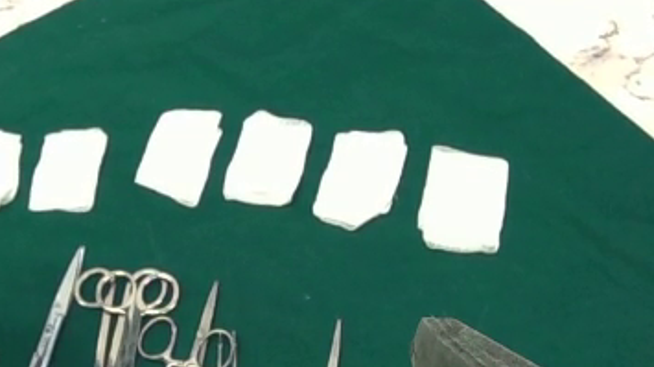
Question: Taking the scissors-like instrument at pixel (x=122, y=295) as zero, is the gripper's sideways error toward the camera's left or right?
Answer: right

Question: When the gripper slides sideways to push the scissors-like instrument at pixel (x=122, y=295), which side of the gripper leads, left or right, from the camera's view?
Answer: left

